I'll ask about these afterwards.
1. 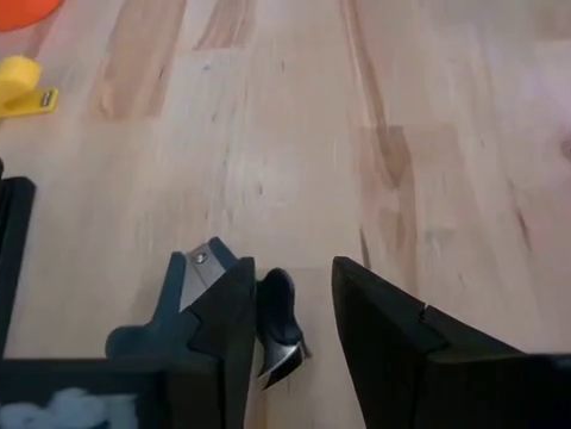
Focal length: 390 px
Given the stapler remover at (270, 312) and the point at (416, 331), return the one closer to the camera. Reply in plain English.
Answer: The point at (416, 331), I think.
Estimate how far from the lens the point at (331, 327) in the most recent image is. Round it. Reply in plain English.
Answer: It's roughly 13 cm from the lens.
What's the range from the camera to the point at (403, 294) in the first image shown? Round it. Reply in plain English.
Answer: It's roughly 8 cm from the lens.
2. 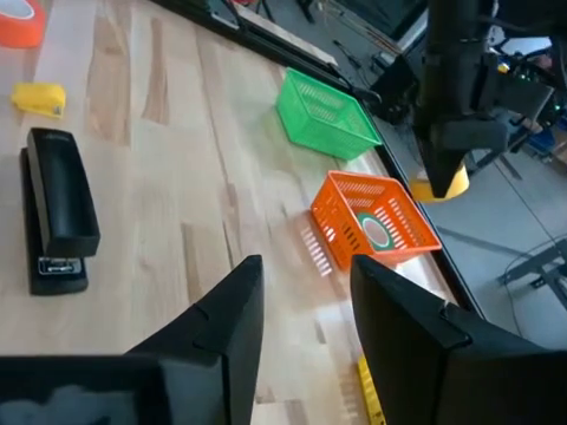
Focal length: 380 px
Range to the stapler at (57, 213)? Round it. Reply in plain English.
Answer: It's 22 cm away.
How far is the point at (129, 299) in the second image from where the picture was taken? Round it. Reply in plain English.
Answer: Looks like 27 cm.
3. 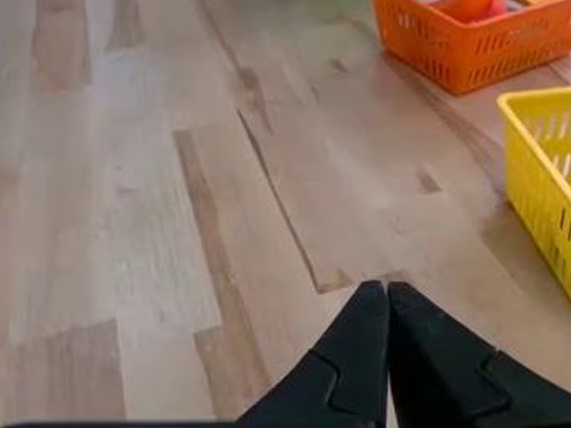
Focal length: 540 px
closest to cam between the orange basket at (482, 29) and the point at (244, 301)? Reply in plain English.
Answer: The point at (244, 301) is nearer.
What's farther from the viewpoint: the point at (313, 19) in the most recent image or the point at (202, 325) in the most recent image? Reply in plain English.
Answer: The point at (313, 19) in the most recent image is deeper.
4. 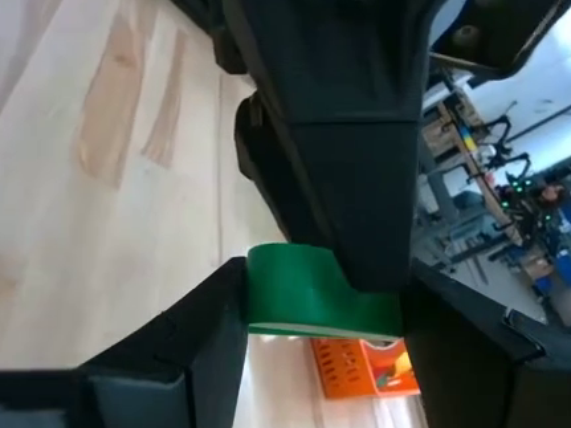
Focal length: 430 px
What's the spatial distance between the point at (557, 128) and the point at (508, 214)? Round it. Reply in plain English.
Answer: That's roughly 159 cm.
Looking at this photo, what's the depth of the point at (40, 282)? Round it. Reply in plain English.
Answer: Its depth is about 24 cm.
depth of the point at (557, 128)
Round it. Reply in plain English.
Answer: The depth is 424 cm.
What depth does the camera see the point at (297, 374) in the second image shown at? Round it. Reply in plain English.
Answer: Roughly 31 cm.
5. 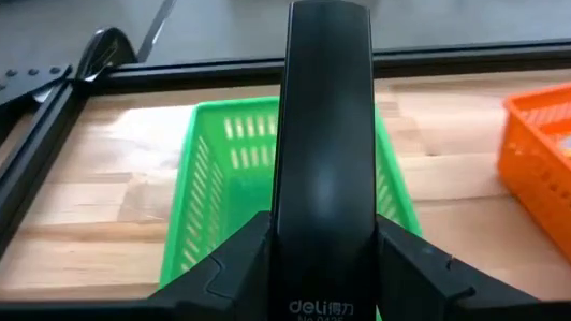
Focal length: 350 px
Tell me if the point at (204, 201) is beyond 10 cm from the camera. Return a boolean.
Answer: True
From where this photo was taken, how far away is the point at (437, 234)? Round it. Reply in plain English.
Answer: That's 22 cm.
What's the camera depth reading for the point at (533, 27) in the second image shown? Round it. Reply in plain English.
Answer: The camera is 31 cm from the point at (533, 27) in the second image shown.
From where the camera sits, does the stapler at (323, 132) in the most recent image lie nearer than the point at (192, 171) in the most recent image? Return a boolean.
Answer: True
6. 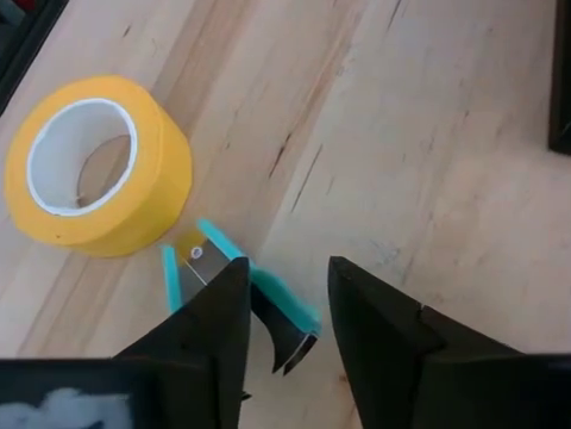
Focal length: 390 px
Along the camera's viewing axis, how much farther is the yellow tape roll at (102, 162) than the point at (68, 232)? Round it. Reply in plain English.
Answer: Around 3 cm deeper.
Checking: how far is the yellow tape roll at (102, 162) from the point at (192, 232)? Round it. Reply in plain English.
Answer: Somewhere around 5 cm.
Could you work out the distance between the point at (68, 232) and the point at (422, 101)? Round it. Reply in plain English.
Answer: 13 cm or so.
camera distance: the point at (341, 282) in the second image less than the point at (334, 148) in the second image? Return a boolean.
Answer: True
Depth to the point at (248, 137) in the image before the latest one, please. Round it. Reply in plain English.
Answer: Estimated at 24 cm.
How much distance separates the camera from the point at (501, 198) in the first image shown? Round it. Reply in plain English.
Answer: Estimated at 15 cm.
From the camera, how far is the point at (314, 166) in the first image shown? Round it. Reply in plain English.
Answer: It's about 16 cm away.
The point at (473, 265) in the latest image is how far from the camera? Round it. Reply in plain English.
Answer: Looks like 12 cm.
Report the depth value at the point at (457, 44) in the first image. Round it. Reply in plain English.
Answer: Depth: 19 cm.
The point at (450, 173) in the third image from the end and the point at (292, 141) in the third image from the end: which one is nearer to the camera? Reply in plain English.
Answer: The point at (292, 141) in the third image from the end.
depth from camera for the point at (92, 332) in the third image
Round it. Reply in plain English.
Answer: It's about 24 cm away.
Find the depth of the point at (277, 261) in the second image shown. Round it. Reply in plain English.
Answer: It's 38 cm away.
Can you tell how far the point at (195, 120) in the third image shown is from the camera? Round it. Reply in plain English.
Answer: Somewhere near 36 cm.
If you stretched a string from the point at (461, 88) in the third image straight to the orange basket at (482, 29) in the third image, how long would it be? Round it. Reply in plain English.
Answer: I get 5 cm.
